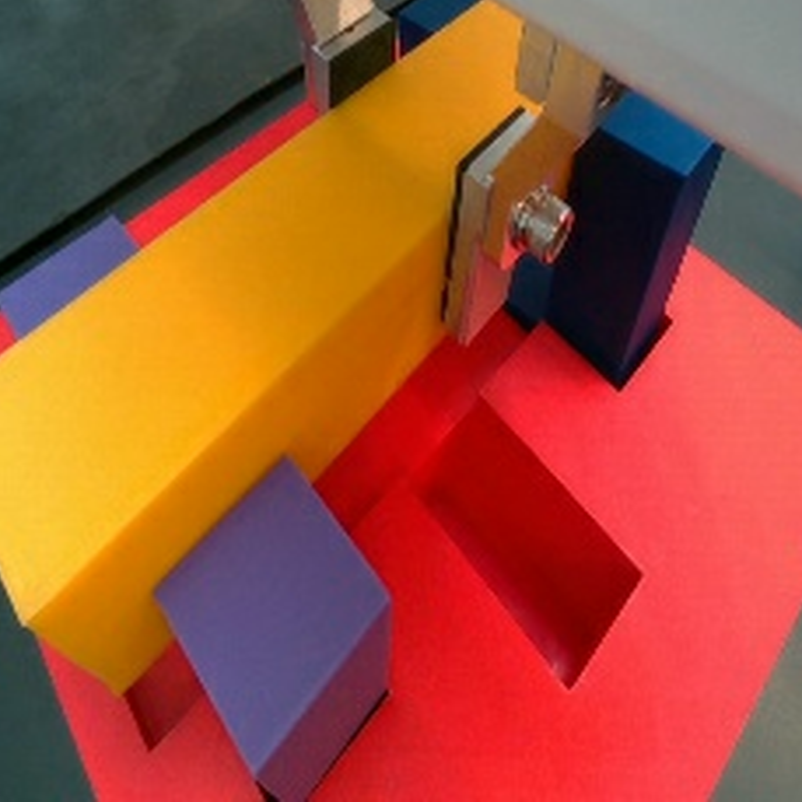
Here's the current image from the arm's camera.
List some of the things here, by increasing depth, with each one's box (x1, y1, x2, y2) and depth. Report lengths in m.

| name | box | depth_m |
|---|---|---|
| purple block | [158, 459, 392, 802] | 0.093 |
| dark blue block | [550, 95, 721, 385] | 0.140 |
| dark blue block | [504, 256, 553, 329] | 0.207 |

